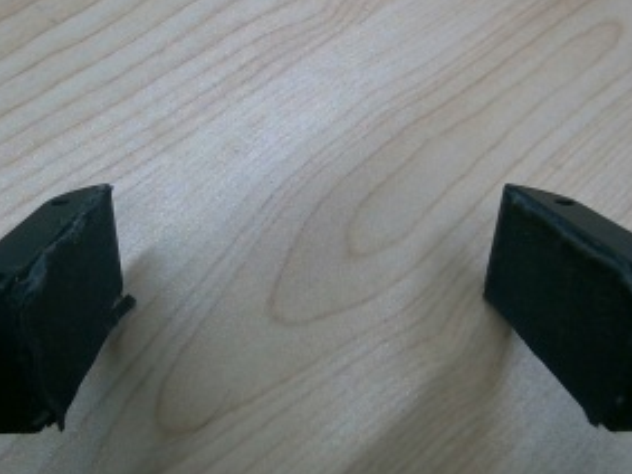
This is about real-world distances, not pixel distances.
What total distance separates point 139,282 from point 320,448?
48 millimetres

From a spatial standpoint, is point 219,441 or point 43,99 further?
point 43,99

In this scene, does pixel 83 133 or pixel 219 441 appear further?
pixel 83 133

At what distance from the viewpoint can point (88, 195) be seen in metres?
0.078

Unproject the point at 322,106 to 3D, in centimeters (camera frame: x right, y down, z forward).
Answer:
(0.1, -3.2, 11.9)

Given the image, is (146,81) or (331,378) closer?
(331,378)

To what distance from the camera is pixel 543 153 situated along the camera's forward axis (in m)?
0.120

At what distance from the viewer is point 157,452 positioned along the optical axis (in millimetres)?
85

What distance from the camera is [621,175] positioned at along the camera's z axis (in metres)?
0.119

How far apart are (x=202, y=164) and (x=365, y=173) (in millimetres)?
38

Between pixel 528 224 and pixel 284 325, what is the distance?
4.7cm

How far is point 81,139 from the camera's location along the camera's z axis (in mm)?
109

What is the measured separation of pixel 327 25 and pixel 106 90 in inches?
2.40

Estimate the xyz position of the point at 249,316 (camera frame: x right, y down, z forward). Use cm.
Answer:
(-1.4, 1.6, 9.7)

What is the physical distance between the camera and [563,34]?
0.136m

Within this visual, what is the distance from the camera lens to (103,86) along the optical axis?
0.116 metres

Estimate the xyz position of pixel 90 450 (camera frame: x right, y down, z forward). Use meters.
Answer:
(-0.041, 0.039, 0.084)

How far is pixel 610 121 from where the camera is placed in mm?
125

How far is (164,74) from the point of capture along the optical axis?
0.119m

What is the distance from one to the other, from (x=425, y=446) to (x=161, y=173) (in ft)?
0.256

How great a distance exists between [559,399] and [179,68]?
0.368 feet
